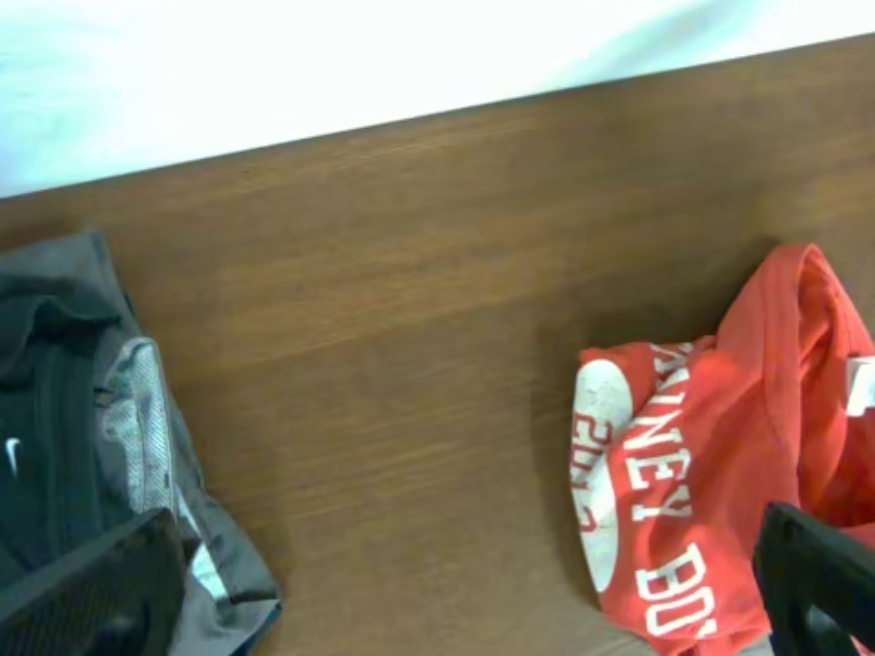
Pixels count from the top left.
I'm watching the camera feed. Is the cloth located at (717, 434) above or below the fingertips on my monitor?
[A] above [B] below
[A]

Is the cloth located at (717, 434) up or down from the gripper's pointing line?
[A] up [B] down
[B]

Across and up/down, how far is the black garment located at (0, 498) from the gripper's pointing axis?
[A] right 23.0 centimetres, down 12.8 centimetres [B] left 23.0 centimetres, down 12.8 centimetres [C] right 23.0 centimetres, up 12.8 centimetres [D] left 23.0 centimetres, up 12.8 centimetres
[B]

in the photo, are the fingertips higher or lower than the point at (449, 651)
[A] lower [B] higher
[B]

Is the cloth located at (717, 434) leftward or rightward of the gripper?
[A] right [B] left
[A]

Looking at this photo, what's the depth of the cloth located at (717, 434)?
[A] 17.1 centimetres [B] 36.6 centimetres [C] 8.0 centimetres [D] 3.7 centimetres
[B]

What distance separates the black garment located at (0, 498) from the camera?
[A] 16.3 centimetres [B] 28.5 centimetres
[B]

